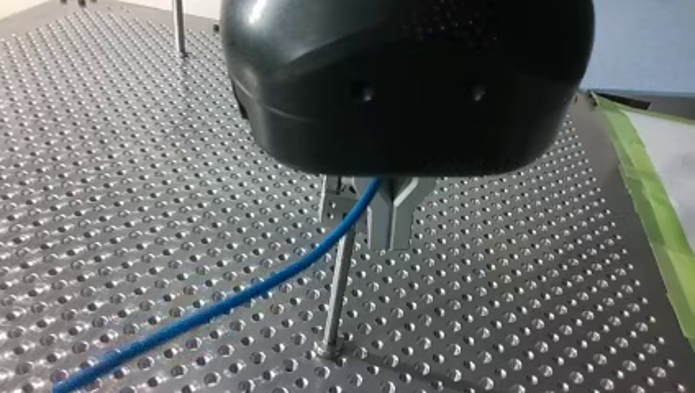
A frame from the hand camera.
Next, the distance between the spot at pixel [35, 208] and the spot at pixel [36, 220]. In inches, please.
0.6 inches
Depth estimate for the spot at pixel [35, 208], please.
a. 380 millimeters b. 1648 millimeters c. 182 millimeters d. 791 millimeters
a.
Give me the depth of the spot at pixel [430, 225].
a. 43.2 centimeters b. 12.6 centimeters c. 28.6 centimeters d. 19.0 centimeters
a.
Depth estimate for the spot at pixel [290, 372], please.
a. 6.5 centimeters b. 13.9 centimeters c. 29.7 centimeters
c.
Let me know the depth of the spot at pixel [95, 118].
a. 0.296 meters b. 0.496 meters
b.
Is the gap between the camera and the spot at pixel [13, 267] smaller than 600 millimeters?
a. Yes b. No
a.
